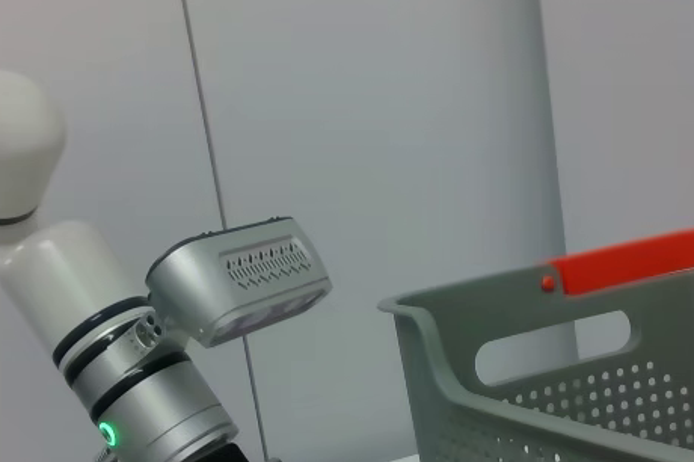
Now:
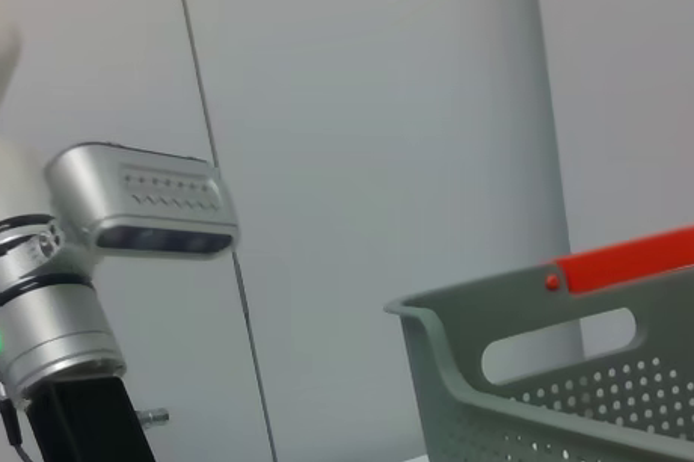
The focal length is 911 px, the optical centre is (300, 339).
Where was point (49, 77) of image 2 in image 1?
[44, 67]
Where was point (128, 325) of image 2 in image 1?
hidden
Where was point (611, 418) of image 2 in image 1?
[604, 422]
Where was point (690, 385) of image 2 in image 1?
[683, 390]
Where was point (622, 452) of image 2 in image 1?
[614, 457]
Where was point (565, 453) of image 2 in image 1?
[556, 457]
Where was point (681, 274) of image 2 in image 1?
[677, 277]
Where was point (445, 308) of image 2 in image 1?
[440, 308]
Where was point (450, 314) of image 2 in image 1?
[444, 314]
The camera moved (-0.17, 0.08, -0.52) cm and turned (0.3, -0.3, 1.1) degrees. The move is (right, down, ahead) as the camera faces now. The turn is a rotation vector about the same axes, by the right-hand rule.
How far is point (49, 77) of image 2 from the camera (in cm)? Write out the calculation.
In image 1: (44, 67)
Lens distortion: small
With the camera's turn undone = (44, 67) rotated by (-0.3, 0.3, -1.1) degrees = (44, 77)
Parallax in x = 44 - 49 = -5 px, too small to triangulate
Estimated depth: about 78.4 cm
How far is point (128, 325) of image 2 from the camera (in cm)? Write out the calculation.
In image 1: hidden, so can't triangulate
Estimated depth: about 82.7 cm
